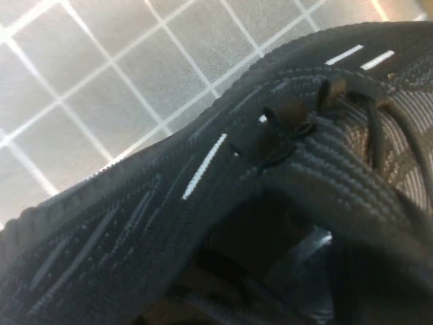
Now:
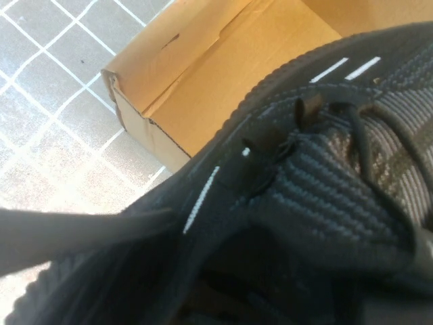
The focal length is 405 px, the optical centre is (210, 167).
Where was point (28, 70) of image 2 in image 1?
out of view
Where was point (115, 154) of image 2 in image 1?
out of view
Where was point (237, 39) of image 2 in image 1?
out of view
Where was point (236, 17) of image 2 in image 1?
out of view
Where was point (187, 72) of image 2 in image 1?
out of view
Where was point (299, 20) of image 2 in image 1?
out of view
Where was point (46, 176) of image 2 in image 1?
out of view
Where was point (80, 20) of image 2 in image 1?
out of view
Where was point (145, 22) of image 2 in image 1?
out of view
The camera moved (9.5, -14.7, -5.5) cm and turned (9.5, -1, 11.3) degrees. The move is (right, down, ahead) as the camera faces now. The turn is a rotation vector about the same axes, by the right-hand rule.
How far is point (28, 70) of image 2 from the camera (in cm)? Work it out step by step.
Match in image 1: out of view, so can't triangulate
Estimated depth ≈ 35.3 cm
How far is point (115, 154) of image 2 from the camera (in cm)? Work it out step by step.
Match in image 1: out of view, so can't triangulate
Estimated depth ≈ 35.0 cm
